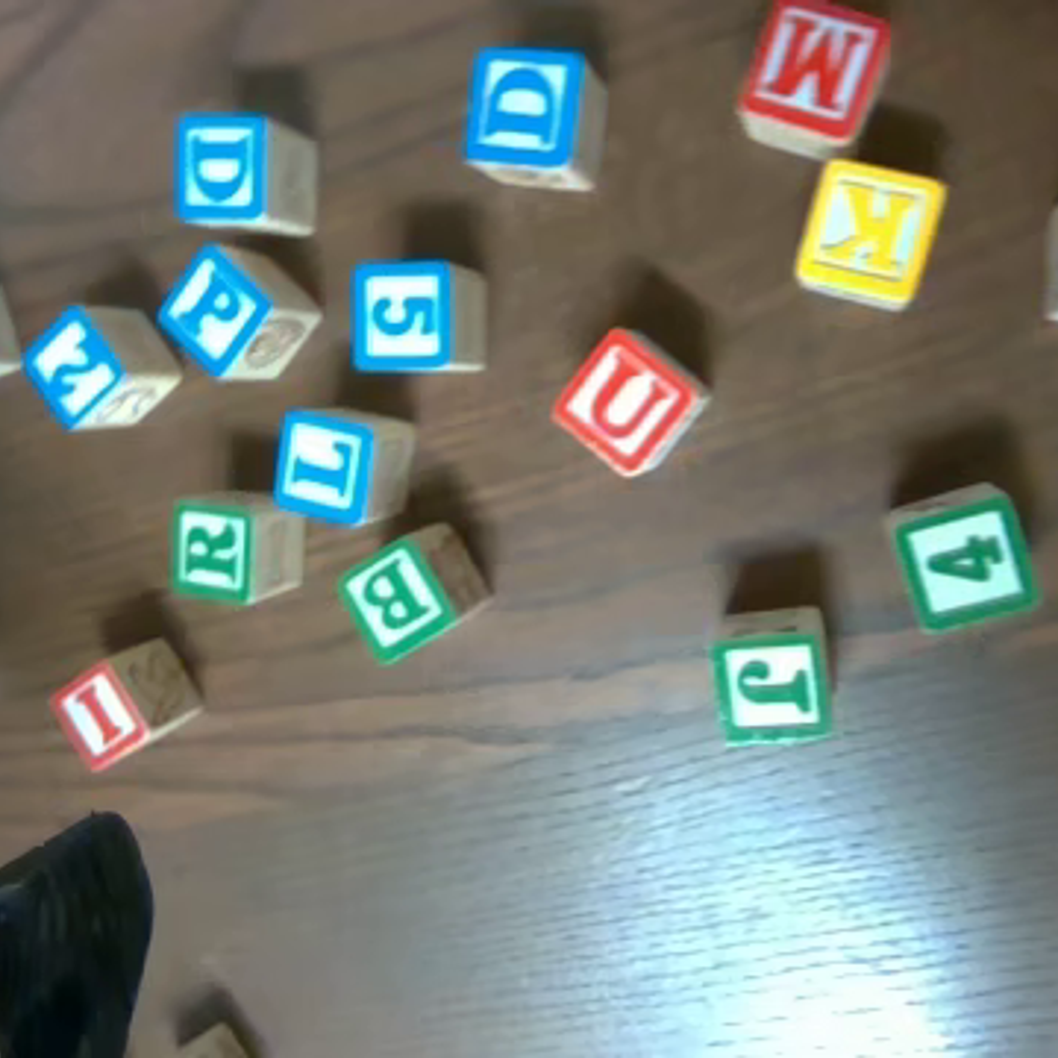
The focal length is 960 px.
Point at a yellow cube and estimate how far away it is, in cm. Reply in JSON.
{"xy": [874, 221], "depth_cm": 23.8}
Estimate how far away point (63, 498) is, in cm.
34.7
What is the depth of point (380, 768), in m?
0.33
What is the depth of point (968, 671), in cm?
27.6
